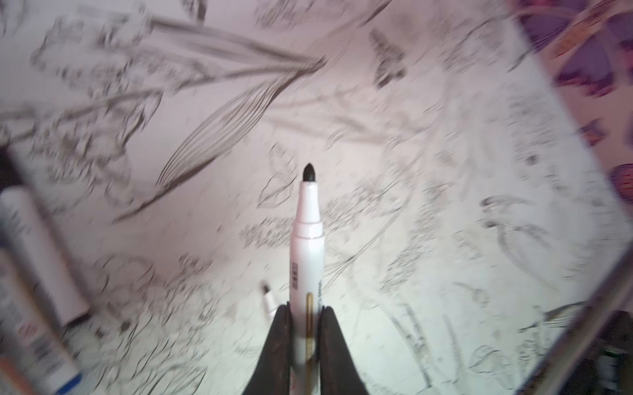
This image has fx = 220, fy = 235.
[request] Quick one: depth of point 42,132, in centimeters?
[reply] Approximately 18 cm.
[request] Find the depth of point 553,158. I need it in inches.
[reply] Somewhere near 15 in.
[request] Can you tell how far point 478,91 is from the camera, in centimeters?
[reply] It's roughly 36 cm from the lens.
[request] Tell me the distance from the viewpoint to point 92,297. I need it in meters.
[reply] I'd estimate 0.17 m.
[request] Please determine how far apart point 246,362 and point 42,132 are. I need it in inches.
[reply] Just about 10 in.
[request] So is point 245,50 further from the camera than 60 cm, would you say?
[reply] No
